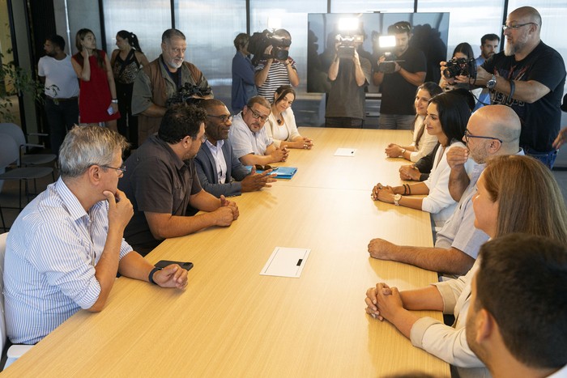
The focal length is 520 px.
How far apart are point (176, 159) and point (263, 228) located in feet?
1.92

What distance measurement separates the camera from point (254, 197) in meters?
3.16

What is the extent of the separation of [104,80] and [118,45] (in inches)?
26.5

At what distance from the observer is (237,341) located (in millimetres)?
1558

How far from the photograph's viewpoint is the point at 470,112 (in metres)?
3.22

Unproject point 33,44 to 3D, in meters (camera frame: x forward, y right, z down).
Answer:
(7.73, -3.70, -2.14)

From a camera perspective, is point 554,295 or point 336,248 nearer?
point 554,295

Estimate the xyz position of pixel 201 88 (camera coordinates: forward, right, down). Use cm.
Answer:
(446, -70, -86)

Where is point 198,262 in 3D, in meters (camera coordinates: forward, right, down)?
(2.14, -0.35, 0.30)

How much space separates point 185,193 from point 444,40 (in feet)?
16.3

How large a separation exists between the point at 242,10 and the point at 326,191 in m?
5.13

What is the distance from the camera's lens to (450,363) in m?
1.47

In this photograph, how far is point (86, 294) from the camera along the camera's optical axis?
1.68m

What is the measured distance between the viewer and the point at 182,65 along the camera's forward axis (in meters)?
4.81

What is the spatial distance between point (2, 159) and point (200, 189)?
2308mm

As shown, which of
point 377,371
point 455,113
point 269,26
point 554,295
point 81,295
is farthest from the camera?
point 269,26

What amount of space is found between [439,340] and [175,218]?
1.40 metres

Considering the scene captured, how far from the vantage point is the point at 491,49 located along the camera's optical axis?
6.42m

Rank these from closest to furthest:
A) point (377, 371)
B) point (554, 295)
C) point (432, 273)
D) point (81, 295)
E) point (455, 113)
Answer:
1. point (554, 295)
2. point (377, 371)
3. point (81, 295)
4. point (432, 273)
5. point (455, 113)

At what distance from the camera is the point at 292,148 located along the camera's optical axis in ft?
15.6

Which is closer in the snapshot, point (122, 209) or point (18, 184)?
point (122, 209)

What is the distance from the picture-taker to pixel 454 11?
6973 millimetres

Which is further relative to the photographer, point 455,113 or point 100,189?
point 455,113
